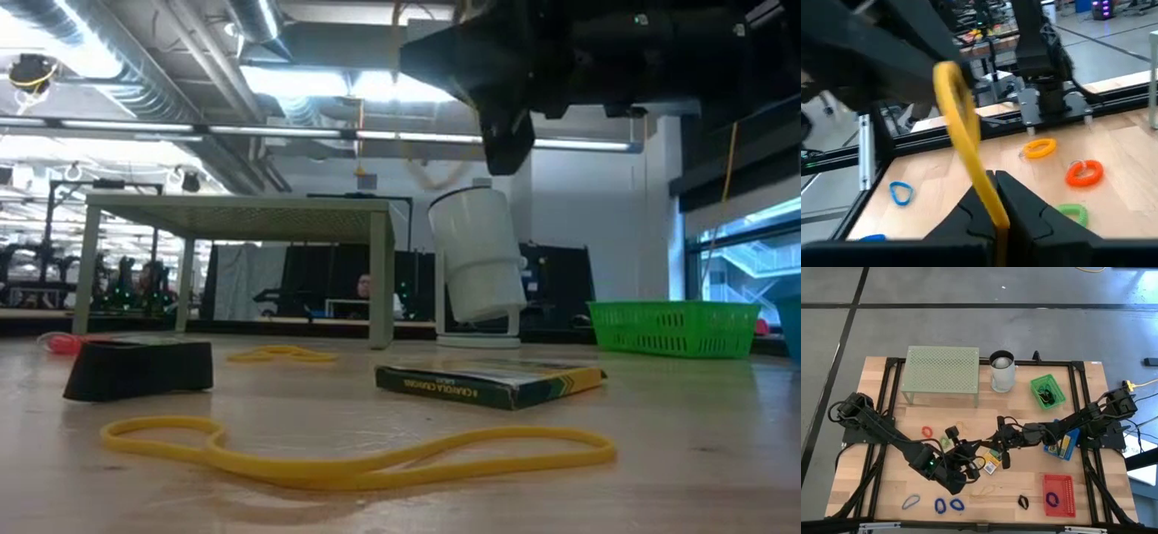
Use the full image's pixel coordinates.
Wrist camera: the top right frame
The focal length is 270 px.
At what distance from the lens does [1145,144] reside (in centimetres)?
41.2

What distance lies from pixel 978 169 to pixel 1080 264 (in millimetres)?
32

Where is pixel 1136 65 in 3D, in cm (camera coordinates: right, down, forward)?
(161.3, -70.0, 284.0)

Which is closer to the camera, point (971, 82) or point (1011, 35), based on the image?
point (971, 82)

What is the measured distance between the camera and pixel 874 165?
52.5cm

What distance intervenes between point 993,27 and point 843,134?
2.336 metres

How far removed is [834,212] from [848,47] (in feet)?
7.074

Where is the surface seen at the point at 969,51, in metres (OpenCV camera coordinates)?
(-0.061, -0.487, 1.617)

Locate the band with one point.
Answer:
(957, 91)

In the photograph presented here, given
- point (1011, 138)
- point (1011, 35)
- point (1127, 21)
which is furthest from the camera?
point (1127, 21)

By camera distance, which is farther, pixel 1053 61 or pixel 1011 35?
pixel 1011 35

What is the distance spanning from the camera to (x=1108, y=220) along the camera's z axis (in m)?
0.305

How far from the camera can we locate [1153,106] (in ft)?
1.409

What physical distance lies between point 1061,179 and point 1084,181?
33 millimetres

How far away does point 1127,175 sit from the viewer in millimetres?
364

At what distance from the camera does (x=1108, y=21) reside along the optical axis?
481.9 centimetres

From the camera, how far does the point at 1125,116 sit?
1.634 feet

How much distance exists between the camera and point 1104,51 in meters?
3.581
